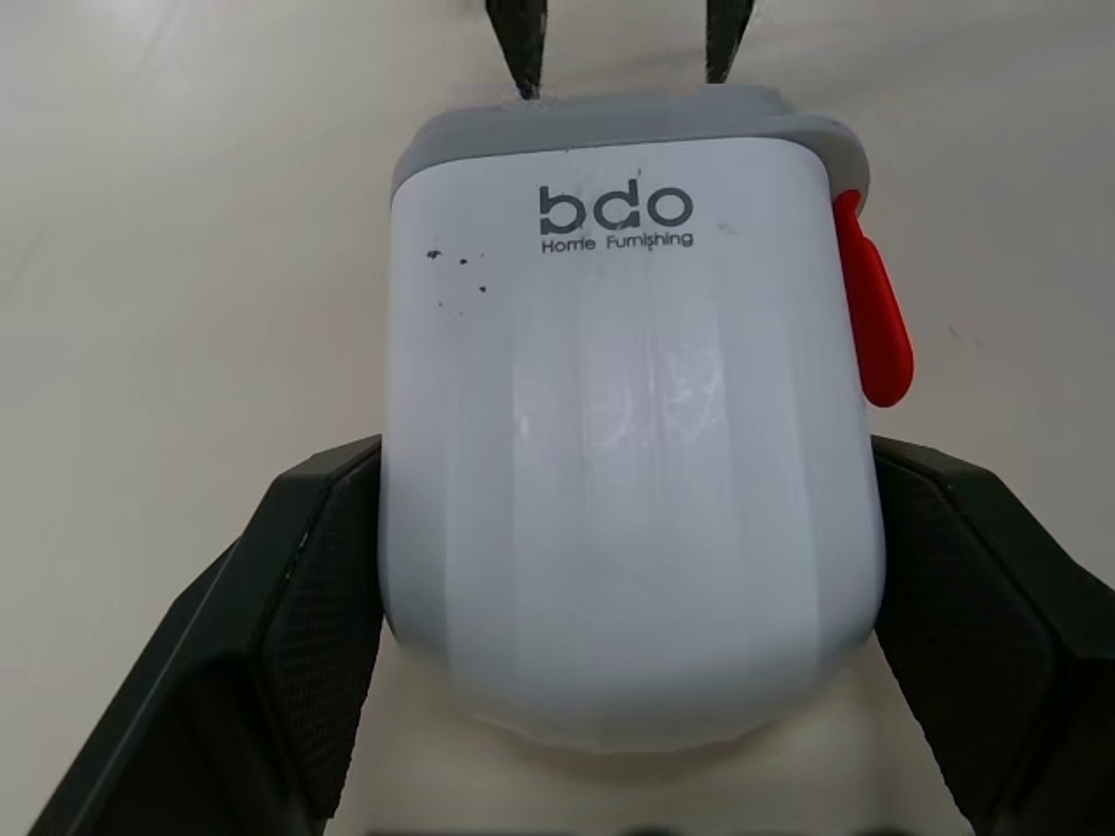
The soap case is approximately 2.2 in in width.
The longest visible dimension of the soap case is 3.2 in.
